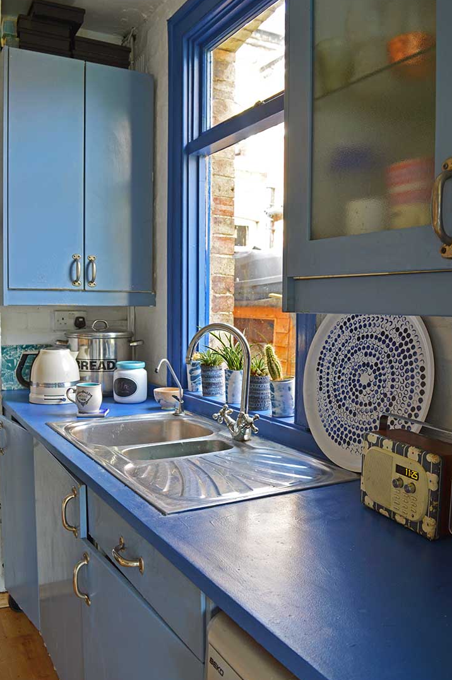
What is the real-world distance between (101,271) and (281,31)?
1157mm

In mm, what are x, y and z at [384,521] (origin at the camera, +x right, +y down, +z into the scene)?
(301, 345, 1162)

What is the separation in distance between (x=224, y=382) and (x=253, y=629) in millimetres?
1477

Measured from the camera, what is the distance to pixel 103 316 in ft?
9.91

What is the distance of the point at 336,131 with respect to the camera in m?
1.11

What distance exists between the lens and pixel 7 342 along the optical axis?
2.80m

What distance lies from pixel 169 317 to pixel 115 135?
803mm

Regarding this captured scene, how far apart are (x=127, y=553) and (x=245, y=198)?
57.5 inches

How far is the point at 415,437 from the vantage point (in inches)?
46.9

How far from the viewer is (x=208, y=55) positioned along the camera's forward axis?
8.09ft

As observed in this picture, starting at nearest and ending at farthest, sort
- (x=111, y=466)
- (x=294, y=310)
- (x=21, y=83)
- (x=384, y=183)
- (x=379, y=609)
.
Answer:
1. (x=379, y=609)
2. (x=384, y=183)
3. (x=294, y=310)
4. (x=111, y=466)
5. (x=21, y=83)

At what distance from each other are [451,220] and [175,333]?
70.4 inches

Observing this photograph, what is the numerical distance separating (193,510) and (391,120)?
81 cm

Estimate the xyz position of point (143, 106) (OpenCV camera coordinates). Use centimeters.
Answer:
(-35, -100, 266)

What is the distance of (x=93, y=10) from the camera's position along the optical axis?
8.84 ft

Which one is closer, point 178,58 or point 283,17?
point 283,17

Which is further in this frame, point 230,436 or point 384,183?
point 230,436

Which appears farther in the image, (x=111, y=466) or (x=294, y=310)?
(x=111, y=466)

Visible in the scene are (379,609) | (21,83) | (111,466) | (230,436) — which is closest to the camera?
(379,609)

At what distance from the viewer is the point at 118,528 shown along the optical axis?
1361mm

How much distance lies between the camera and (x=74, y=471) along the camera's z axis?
63.6 inches

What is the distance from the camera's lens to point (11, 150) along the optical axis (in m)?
2.40

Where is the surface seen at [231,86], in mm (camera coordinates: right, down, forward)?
(23, -982, 2398)
